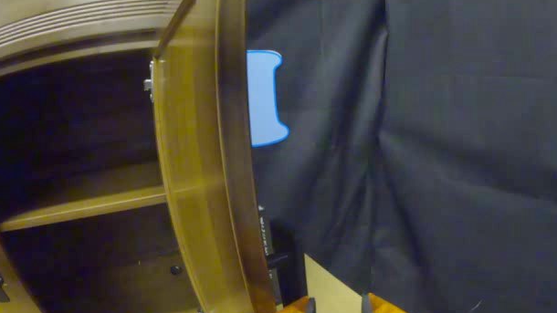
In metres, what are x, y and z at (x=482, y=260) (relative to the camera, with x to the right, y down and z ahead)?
(0.562, 0.328, 0.621)

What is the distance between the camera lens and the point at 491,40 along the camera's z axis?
562 millimetres

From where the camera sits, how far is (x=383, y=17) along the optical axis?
2.890ft

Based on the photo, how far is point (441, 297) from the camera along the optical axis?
2.490 feet

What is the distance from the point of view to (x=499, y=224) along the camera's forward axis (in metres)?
0.582

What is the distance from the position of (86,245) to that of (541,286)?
1173mm

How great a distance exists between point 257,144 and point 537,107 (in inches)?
29.83

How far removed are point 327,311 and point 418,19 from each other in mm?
955

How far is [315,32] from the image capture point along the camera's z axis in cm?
86.7

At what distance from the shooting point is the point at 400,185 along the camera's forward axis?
2.880ft

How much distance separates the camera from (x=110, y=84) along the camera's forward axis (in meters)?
0.489

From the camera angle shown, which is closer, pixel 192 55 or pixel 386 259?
pixel 192 55

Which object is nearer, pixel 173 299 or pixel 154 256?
pixel 173 299

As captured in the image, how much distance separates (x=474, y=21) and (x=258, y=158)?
0.773 meters

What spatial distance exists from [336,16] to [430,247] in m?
0.924

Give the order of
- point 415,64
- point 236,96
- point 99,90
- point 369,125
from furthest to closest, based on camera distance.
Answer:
point 369,125, point 415,64, point 99,90, point 236,96

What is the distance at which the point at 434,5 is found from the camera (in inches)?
27.14

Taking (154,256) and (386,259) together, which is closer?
(154,256)

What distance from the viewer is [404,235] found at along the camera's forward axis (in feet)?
3.037

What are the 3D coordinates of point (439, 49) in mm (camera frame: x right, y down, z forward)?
(447, -366, 702)

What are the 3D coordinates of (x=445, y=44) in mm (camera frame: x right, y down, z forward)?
(457, -382, 684)

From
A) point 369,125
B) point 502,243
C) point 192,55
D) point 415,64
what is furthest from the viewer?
point 369,125

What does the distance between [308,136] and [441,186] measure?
43.0cm
